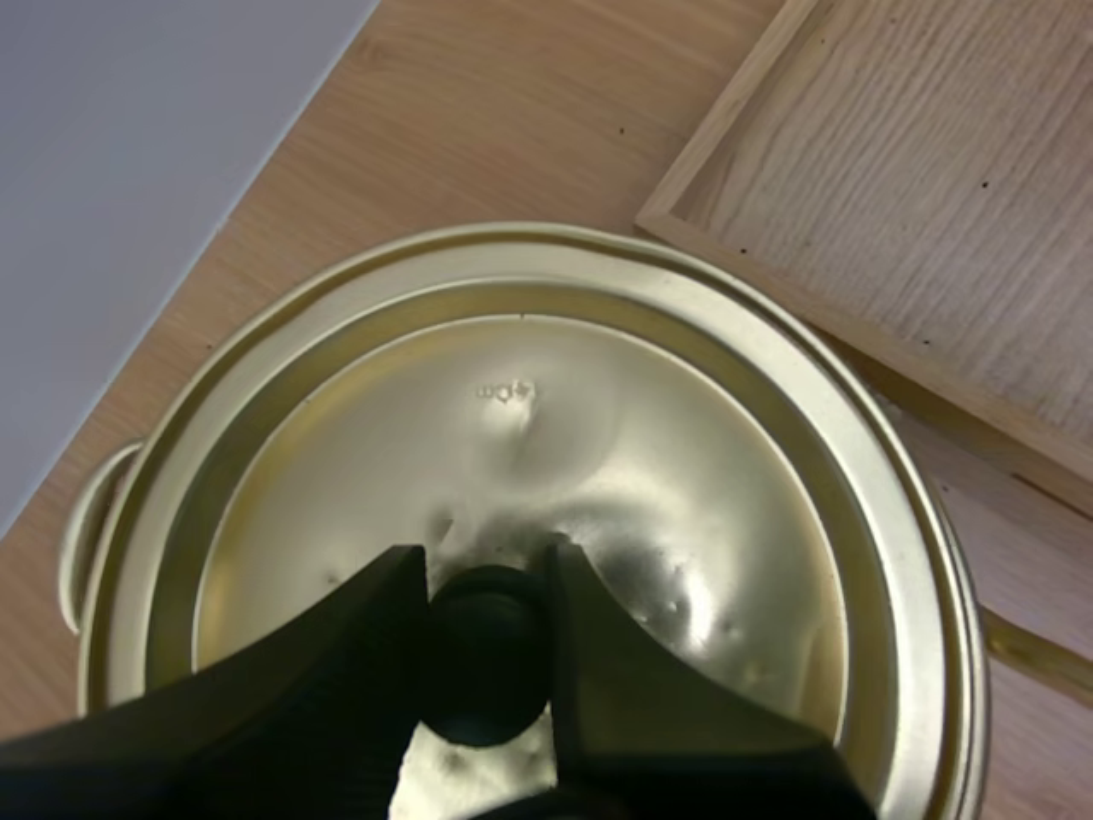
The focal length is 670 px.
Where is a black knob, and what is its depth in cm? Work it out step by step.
Position in the image: (485, 668)
Edges: (485, 566), (485, 747)
Size in the image = 747 - 566 = 181 px
Physical size: about 3.1 cm
Depth = focal length * physical size / size in the image = 670 * 3.1 / 181 = 11.5 cm
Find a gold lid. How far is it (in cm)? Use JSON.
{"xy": [564, 427], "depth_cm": 14.0}
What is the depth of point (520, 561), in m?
0.14
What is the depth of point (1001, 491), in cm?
18.9
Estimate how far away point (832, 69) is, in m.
0.21
